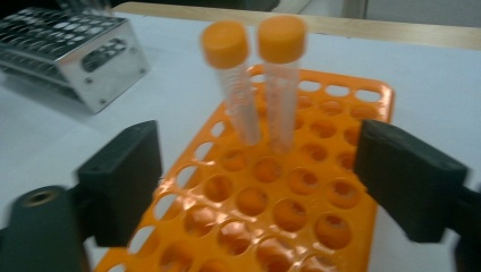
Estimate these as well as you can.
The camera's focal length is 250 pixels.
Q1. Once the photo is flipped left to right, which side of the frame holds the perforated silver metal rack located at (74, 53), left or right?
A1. right

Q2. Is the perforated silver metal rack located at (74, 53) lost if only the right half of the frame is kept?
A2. yes

